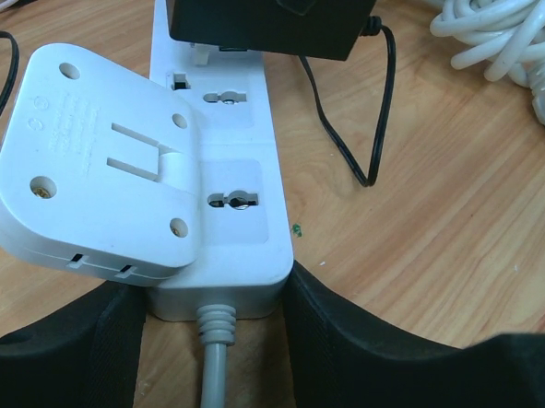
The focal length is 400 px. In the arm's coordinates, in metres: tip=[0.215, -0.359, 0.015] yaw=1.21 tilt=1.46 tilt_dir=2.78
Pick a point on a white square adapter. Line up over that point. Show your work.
White square adapter: pixel (136, 193)
Going straight down, the gripper lands at: (219, 265)
Gap right in the image ≈ -0.023 m
Gap up in the image ≈ -0.005 m (measured in the arm's xy plane; from this camera angle, the point appears above the landing spot)
Image right, in the arm's axes = (cos(yaw), sin(yaw)) = (cos(1.21), sin(1.21)) = (0.353, 0.936)
Image up, in the arm's axes = (-sin(yaw), cos(yaw)) = (-0.936, 0.353)
Move = gap right × image right + gap up × image up = -0.023 × (0.353, 0.936) + (-0.005) × (-0.936, 0.353) = (-0.003, -0.023) m
Target = tip + move = (0.215, -0.359) + (-0.003, -0.023) = (0.212, -0.382) m
Distance to move = √((-0.003)² + (-0.023)²) = 0.023 m
Lined up before the move (within 0.02 m)? 0.023 ≥ 0.02, so no
